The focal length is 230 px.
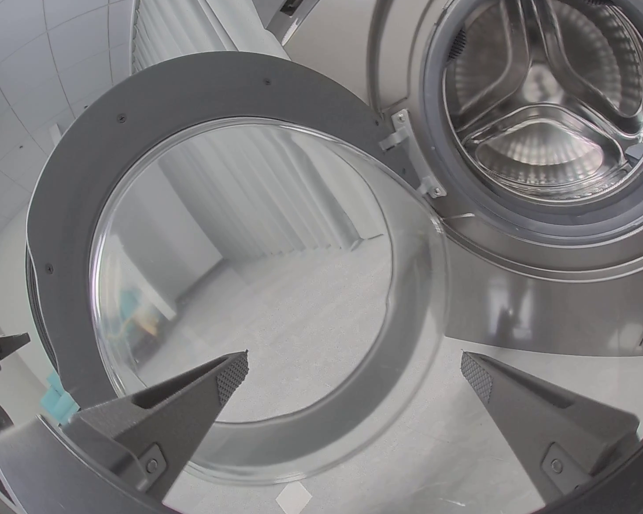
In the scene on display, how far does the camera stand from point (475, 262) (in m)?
0.323

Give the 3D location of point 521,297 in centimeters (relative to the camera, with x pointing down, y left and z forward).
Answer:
(7.5, -32.8, 29.7)

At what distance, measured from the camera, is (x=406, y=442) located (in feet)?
1.247

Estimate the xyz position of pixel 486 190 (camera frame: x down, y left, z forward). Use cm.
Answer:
(-8.6, -21.6, 24.8)

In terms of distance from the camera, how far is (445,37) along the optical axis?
154 mm

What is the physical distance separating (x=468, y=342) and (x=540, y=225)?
0.366 m

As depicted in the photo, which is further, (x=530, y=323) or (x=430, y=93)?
(x=530, y=323)

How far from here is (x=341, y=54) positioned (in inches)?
9.42

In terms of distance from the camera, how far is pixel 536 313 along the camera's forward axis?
28.9 cm

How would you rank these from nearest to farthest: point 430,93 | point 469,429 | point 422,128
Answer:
point 430,93
point 422,128
point 469,429

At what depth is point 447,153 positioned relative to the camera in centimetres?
24.9

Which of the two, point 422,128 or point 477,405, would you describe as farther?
point 477,405

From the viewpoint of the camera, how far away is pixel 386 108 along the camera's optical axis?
0.865ft

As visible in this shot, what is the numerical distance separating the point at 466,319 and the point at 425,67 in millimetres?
469

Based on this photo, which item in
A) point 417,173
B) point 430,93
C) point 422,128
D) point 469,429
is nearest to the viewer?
point 430,93

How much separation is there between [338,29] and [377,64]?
0.239 feet

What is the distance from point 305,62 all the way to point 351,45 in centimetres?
8.8

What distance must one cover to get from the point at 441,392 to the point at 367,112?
1.796 feet

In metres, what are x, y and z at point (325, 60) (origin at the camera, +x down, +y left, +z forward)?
(-0.277, 0.002, 0.260)

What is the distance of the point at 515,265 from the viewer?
0.271 m

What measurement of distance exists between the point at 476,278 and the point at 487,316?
0.109 m

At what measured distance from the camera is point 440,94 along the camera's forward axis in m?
0.206

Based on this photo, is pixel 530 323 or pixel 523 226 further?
pixel 530 323
